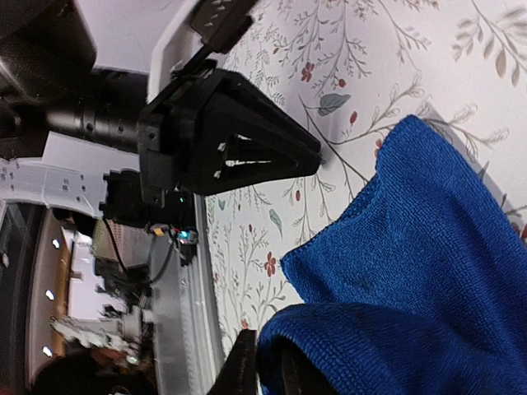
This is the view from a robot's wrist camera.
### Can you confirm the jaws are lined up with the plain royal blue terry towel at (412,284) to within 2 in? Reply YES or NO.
NO

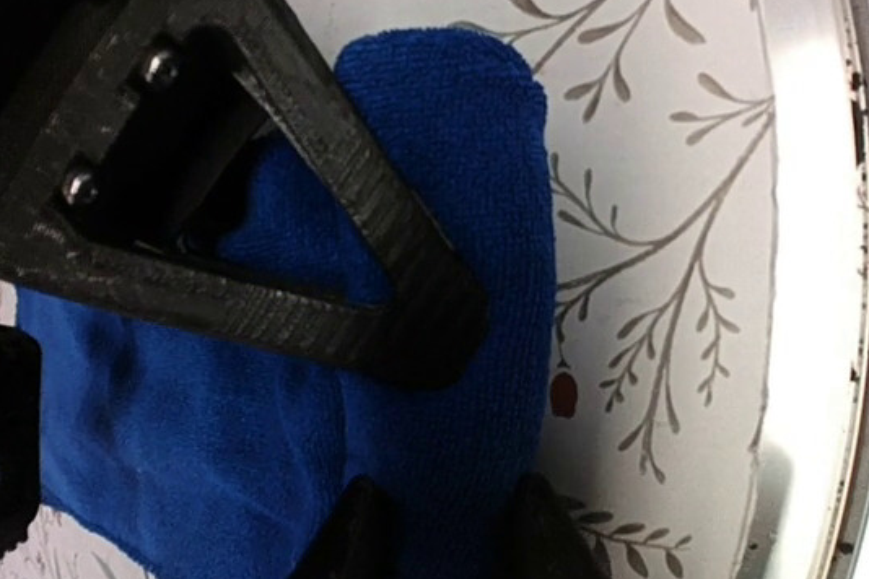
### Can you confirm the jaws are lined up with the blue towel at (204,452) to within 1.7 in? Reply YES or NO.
NO

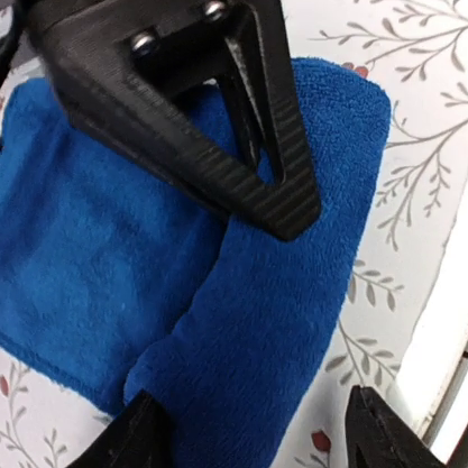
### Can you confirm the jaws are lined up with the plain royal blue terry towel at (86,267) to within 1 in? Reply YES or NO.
NO

